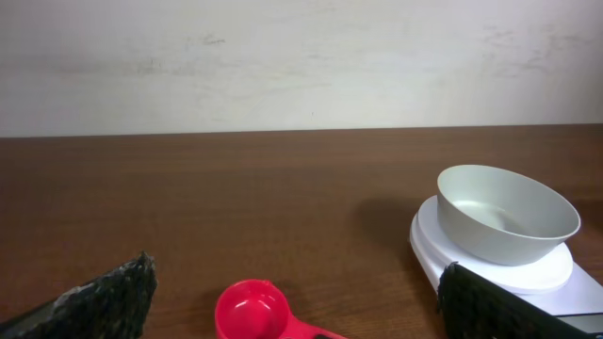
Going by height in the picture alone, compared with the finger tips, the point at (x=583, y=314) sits lower.
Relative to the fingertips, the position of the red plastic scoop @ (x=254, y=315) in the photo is lower.
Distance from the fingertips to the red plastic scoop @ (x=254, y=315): 19 cm.
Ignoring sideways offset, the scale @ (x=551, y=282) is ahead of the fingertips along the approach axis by 13 cm.
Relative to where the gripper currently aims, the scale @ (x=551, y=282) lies 22 cm right and 14 cm down.
